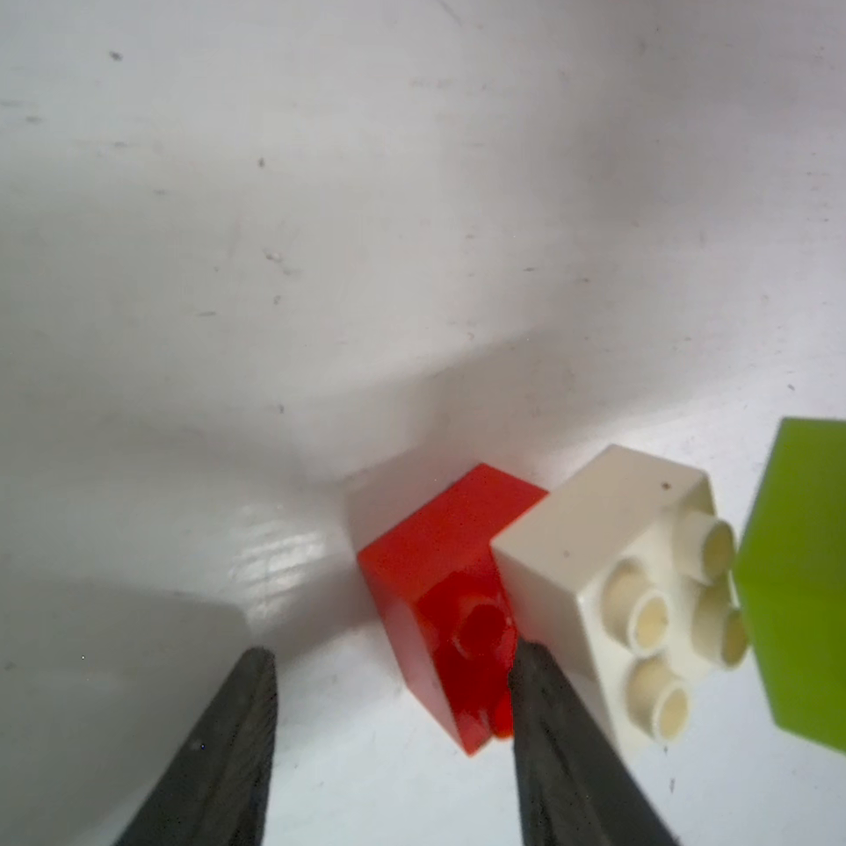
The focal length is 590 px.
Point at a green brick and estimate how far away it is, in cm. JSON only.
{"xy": [828, 586], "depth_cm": 7.6}
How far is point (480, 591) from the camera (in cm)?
8.8
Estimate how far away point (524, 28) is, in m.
0.103
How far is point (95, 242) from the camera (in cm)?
7.5
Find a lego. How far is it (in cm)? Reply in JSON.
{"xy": [618, 553], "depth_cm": 8.0}
